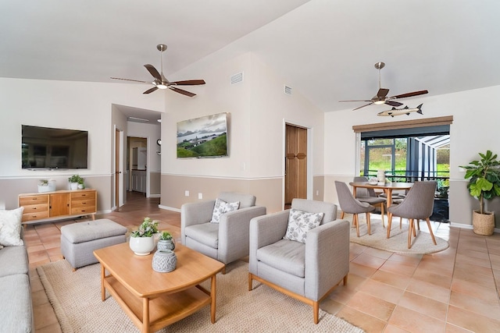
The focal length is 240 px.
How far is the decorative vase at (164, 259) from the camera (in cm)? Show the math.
Edges: (151, 261), (177, 261)
Physical size ≈ 18.2 cm
Size in pixels = 177 − 151 = 26 px
Distance = focal length × physical size / size in pixels = 240 × 18.2 / 26 = 168.0 cm
